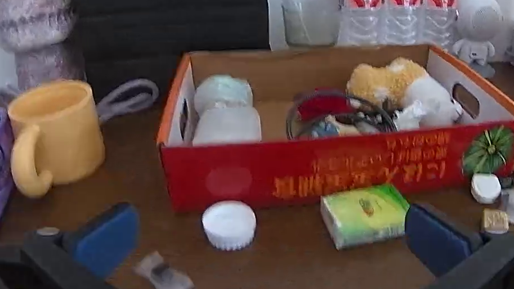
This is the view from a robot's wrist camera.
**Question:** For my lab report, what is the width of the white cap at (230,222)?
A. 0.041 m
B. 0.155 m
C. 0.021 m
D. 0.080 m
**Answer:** A

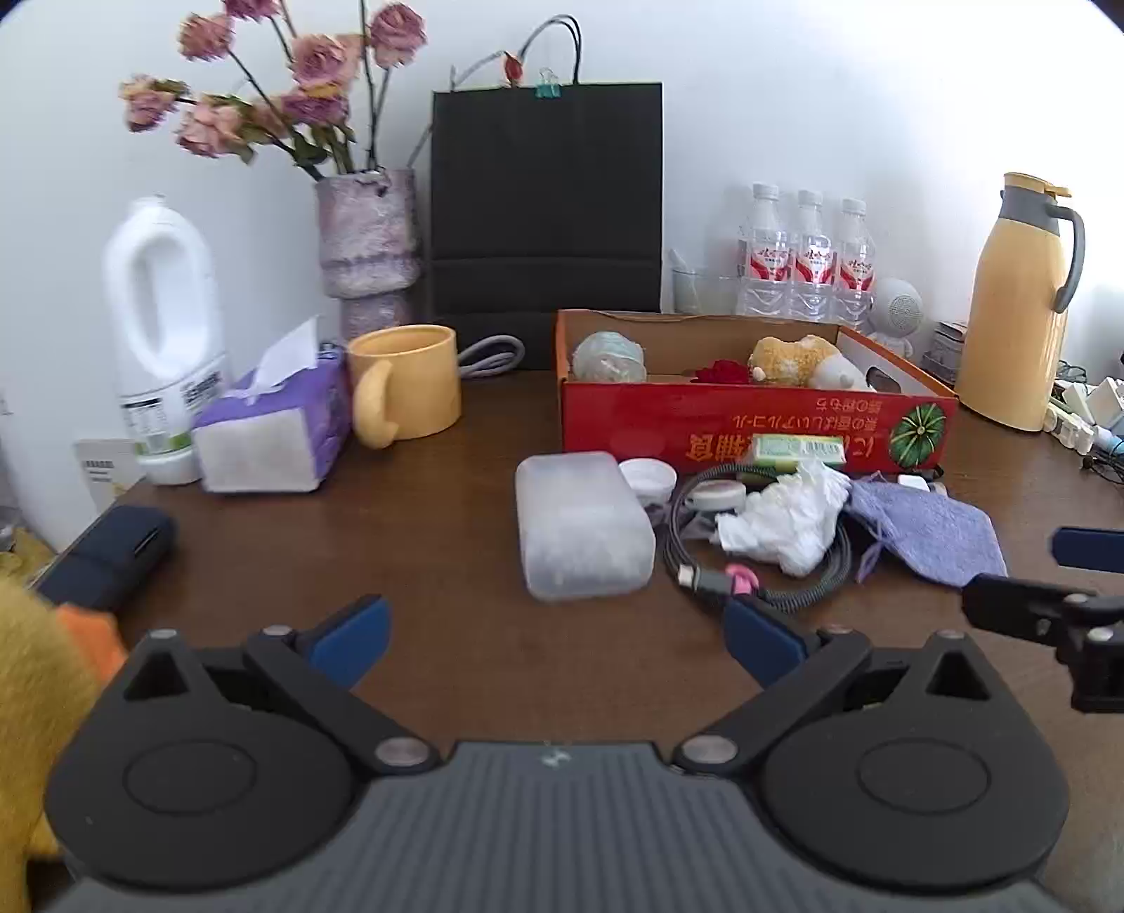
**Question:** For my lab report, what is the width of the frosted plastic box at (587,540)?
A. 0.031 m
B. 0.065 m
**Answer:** B

